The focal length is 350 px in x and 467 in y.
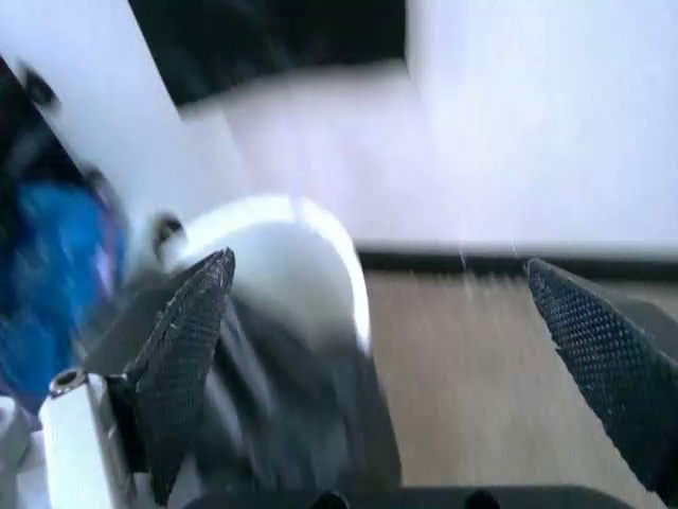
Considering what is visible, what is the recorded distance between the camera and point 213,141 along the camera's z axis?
1.962 ft

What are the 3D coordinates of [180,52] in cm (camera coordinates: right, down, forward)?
(-19.9, -19.7, 44.2)

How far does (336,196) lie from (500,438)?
36.5 centimetres

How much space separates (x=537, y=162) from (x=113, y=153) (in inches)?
29.93

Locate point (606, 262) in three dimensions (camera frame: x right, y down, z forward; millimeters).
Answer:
(413, 8, 510)

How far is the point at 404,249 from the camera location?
61.6 cm

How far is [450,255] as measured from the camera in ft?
1.933

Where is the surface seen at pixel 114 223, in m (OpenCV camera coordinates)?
(-0.421, -0.047, 0.654)

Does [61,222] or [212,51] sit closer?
[212,51]

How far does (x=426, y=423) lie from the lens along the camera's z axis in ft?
1.589

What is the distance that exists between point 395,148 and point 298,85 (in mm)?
157

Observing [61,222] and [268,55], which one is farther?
[61,222]

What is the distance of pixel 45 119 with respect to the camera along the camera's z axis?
67.8 centimetres

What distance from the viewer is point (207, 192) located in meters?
0.677

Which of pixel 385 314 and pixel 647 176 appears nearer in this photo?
pixel 647 176

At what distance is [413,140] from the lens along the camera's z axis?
1.608ft

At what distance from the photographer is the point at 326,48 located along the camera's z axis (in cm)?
42.6

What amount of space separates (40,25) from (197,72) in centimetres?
33.5

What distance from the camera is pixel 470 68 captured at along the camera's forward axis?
414mm

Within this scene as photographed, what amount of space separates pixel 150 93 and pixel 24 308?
1.106 feet

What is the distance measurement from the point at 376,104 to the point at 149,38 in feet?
0.980
